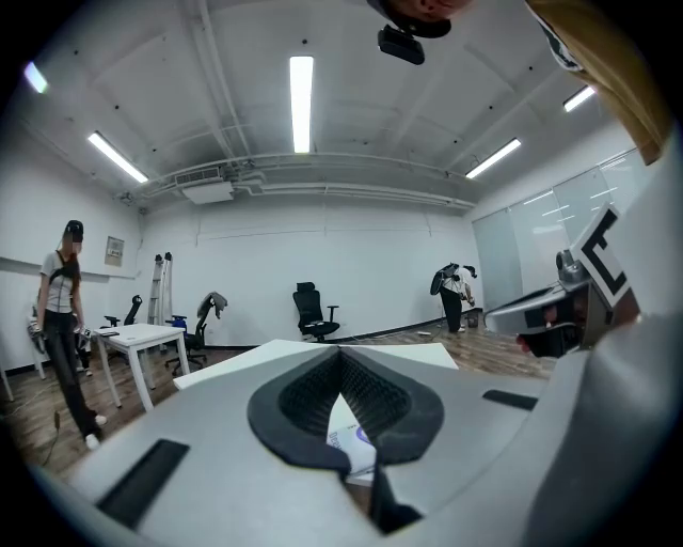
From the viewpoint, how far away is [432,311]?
331.9 centimetres

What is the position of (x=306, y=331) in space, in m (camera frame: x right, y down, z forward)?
(-0.508, 0.936, 2.317)

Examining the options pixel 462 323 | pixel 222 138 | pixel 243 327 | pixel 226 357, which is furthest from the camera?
pixel 462 323

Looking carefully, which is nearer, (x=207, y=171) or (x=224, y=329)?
(x=207, y=171)

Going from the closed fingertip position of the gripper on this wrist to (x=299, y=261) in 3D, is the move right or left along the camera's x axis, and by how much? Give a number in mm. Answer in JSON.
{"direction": "left", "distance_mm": 752}

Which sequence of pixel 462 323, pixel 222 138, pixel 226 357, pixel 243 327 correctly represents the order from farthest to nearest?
1. pixel 462 323
2. pixel 243 327
3. pixel 226 357
4. pixel 222 138

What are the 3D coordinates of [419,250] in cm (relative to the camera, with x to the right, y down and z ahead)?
(178.1, -43.5, 338.0)

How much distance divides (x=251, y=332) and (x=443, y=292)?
3.616m

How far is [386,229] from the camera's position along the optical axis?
328.6 cm

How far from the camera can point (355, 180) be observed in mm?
3134

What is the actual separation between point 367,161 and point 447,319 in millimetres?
3470

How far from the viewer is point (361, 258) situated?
121.88 inches

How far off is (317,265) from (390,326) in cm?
189.1

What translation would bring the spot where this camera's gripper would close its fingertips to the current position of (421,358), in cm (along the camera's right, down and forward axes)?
(29.6, 28.1, 41.5)

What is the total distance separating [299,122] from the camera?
1.350 metres

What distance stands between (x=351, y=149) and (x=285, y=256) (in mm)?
2563

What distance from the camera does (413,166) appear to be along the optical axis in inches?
117.24

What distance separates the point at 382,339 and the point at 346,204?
2.760 metres

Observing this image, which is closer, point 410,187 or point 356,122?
point 356,122

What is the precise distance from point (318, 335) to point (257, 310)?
1.196m

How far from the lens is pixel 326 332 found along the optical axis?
2270 millimetres

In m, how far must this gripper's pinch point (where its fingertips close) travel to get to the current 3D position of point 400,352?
0.636

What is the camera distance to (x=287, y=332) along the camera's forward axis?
267.1 centimetres

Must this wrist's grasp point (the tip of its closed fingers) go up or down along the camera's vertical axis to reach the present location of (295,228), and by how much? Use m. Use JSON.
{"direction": "up", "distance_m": 0.843}

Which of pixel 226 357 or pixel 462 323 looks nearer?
pixel 226 357

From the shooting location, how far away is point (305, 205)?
301.9 centimetres

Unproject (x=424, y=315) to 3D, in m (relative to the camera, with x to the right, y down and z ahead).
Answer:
(1.860, 1.019, 3.269)
